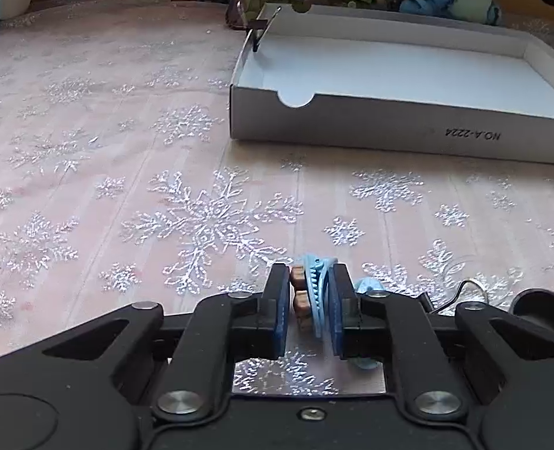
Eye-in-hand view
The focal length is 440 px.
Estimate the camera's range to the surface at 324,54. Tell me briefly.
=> It's about 14.8 inches away.
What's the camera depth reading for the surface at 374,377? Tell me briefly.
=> I'd say 5.9 inches.
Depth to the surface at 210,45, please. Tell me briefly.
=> 15.0 inches from the camera.
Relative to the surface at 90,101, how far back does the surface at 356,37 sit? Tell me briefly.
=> Roughly 4.6 inches.
